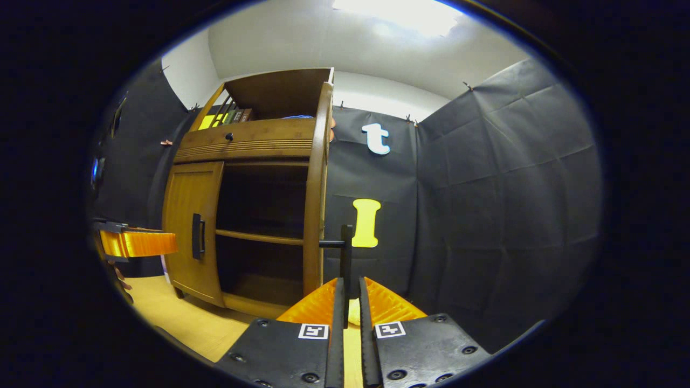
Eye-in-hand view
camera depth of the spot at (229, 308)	33.2 cm
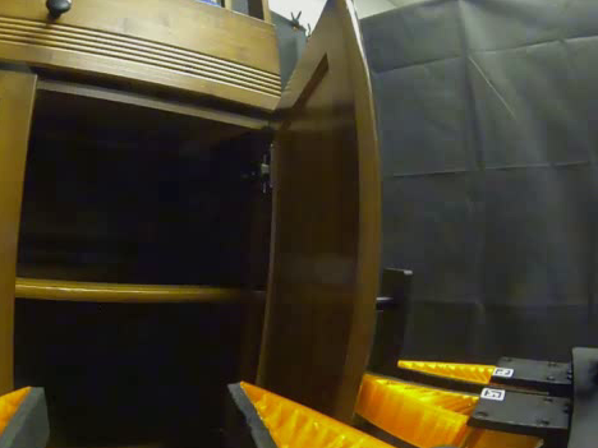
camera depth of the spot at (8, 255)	28.9 cm
